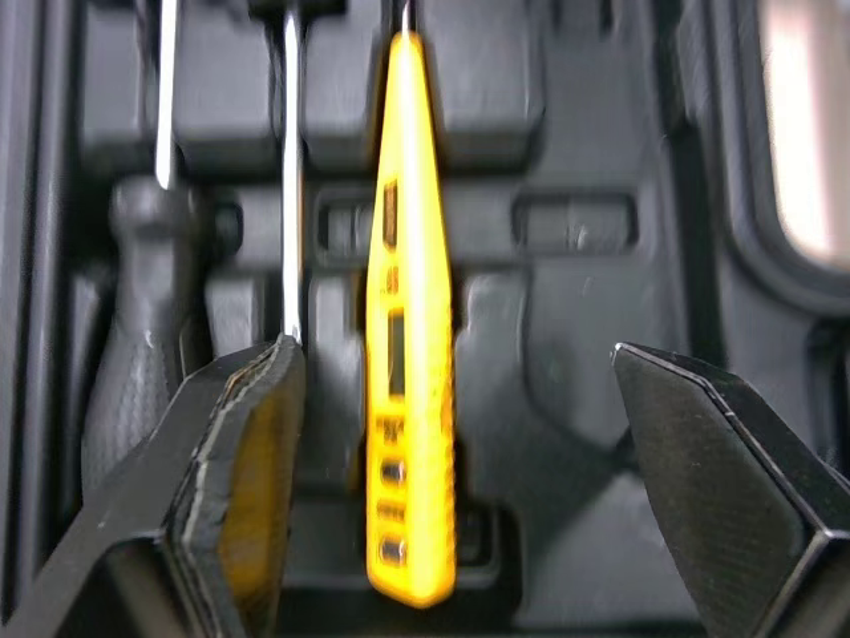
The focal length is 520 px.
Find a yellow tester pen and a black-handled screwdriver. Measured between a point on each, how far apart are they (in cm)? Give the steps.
Yellow tester pen: pixel (408, 286), depth ≈ 9.8 cm
Black-handled screwdriver: pixel (164, 226), depth ≈ 10.2 cm
Difference across the image ≈ 5.0 cm
Depth difference = 10.2 - 9.8 = 0.4 cm
Total distance = √(difference across the image² + depth difference²) = √(5.0² + 0.4²) = 5.0 cm
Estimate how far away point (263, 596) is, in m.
0.067
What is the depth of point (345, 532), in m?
0.104
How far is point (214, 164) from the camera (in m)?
0.108
